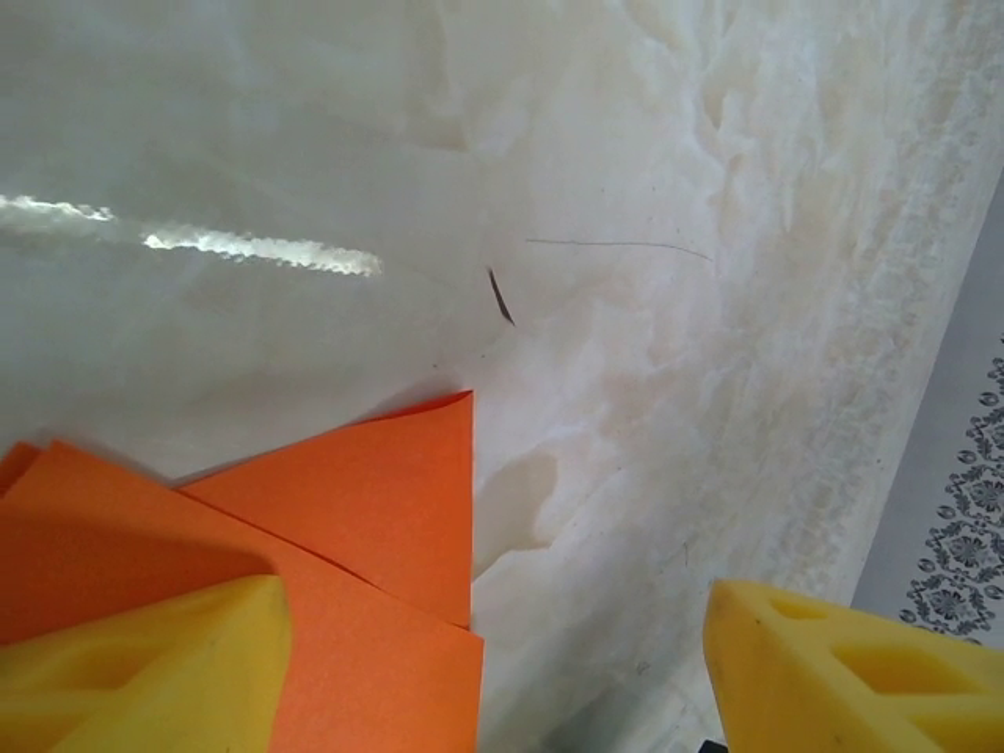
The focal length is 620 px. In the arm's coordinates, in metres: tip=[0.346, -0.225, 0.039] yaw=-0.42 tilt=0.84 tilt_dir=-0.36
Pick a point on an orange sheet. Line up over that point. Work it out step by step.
Orange sheet: pixel (385, 678)
Where the gripper would land: (396, 539)
Gap right in the picture ≈ -0.005 m
Gap up in the picture ≈ -0.031 m
Picture right, in the arm's axes = (cos(yaw), sin(yaw)) = (cos(-0.42), sin(-0.42)) = (0.913, -0.408)
Picture up, in the arm's axes = (-sin(yaw), cos(yaw)) = (0.408, 0.913)
Move = gap right * picture right + gap up * picture up = -0.005 * (0.913, -0.408) + (-0.031) * (0.408, 0.913) = (-0.017, -0.026) m
Target = tip + move = (0.346, -0.225) + (-0.017, -0.026) = (0.329, -0.251) m
Distance to move = sqrt((-0.017)^2 + (-0.026)^2) = 0.031 m
Lined up before moving (within 0.02 m)? 0.031 >= 0.02, so no
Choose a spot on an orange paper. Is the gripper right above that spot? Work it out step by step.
Orange paper: pixel (371, 494)
Where the gripper would land: (396, 539)
Gap right in the picture ≈ -0.005 m
Gap up in the picture ≈ 0.011 m
Picture right, in the arm's axes = (cos(yaw), sin(yaw)) = (cos(-0.42), sin(-0.42)) = (0.913, -0.408)
Picture up, in the arm's axes = (-sin(yaw), cos(yaw)) = (0.408, 0.913)
Move = gap right * picture right + gap up * picture up = -0.005 * (0.913, -0.408) + 0.011 * (0.408, 0.913) = (0.000, 0.012) m
Target = tip + move = (0.346, -0.225) + (0.000, 0.012) = (0.346, -0.213) m
Distance to move = sqrt(0.000^2 + 0.012^2) = 0.012 m
Lined up (within 0.02 m)? 0.012 < 0.02, so yes
